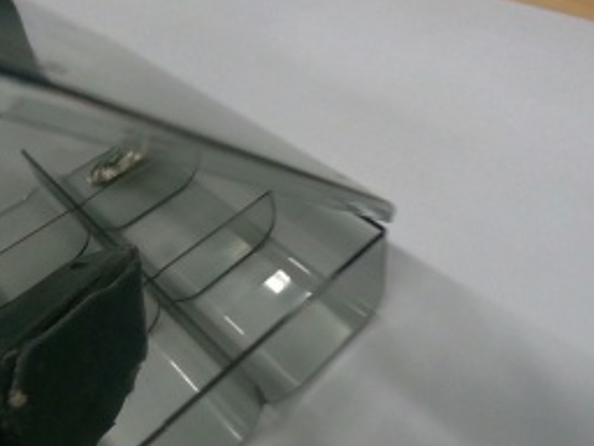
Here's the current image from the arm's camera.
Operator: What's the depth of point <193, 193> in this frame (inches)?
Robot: ~9.8 in
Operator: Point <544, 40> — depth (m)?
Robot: ~0.304 m
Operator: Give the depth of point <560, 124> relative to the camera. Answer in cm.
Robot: ~25.2 cm
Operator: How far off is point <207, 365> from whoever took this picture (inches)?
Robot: ~7.4 in
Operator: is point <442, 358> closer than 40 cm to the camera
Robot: Yes
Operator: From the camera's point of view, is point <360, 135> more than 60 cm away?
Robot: No
